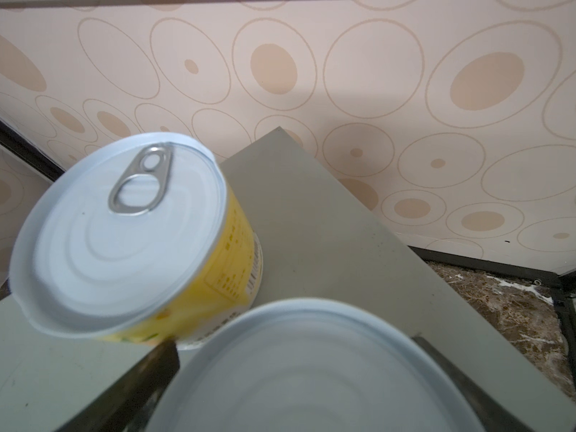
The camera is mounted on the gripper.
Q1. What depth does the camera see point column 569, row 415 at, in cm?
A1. 9.2

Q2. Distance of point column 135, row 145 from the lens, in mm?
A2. 104

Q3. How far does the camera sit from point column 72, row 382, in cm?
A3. 12.0

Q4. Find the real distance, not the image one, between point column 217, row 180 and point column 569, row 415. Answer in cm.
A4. 16.0

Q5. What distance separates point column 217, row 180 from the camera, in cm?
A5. 9.0

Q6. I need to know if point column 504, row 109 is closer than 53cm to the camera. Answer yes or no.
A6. Yes.

